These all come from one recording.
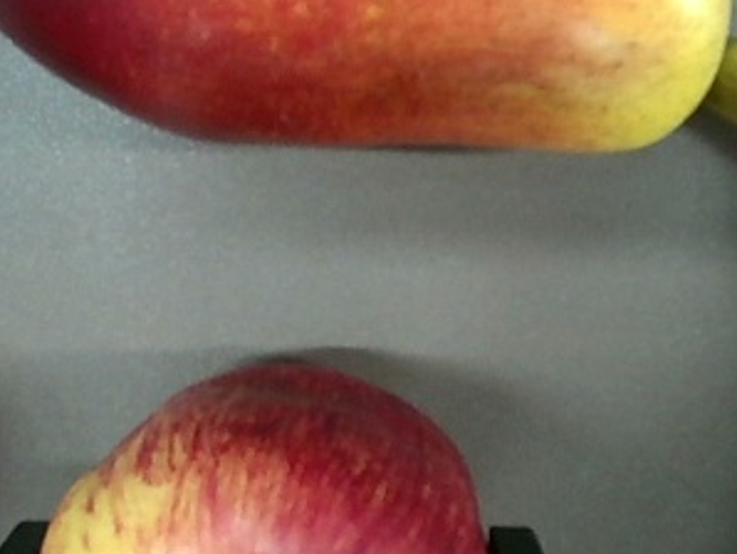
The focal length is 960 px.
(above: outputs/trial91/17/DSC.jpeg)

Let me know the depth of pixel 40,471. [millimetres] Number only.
187

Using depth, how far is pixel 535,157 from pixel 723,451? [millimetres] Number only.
66

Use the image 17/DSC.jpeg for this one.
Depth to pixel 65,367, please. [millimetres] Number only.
183

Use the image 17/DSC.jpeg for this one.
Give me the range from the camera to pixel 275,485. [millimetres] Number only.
128

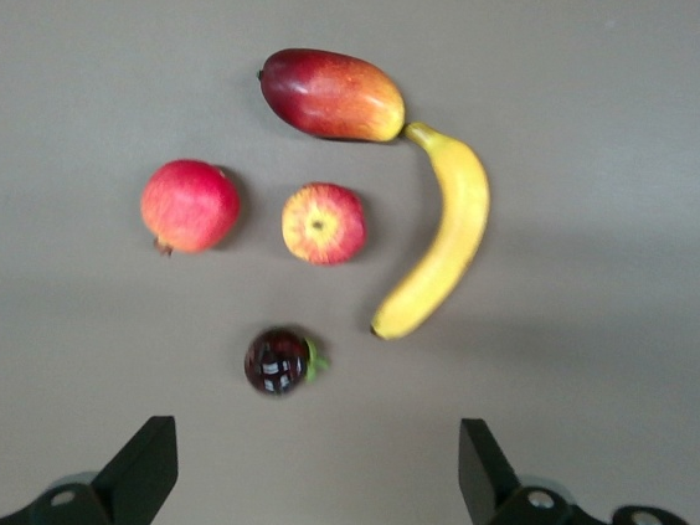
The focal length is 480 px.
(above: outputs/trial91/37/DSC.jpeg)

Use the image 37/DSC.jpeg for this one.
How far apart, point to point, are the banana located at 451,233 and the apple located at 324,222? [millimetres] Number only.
107

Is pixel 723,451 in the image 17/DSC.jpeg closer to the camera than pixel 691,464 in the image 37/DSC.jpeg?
yes

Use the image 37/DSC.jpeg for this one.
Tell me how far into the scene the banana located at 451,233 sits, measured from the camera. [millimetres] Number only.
403

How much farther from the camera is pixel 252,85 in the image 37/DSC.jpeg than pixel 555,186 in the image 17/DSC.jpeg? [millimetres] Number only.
254

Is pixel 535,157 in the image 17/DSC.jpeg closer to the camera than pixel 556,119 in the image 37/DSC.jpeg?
yes

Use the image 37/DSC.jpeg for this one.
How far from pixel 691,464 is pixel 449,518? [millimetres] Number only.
236

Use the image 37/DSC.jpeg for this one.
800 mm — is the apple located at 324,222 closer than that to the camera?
yes

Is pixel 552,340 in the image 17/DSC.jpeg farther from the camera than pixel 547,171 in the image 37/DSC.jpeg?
no

